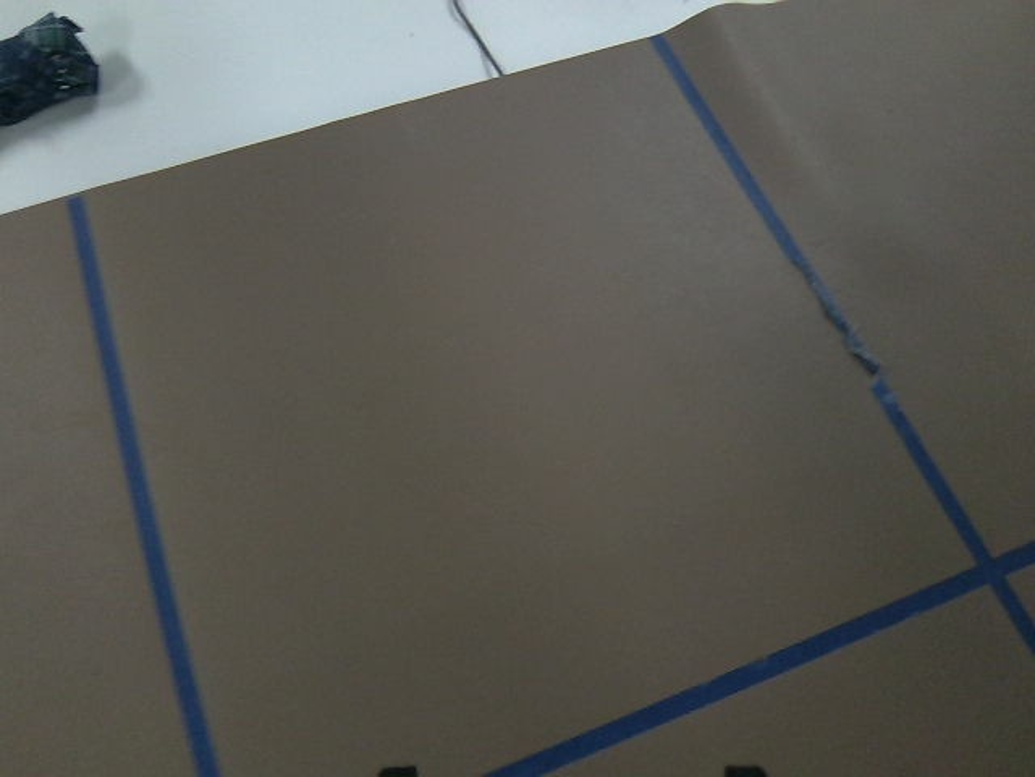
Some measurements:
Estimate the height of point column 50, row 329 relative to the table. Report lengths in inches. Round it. 0
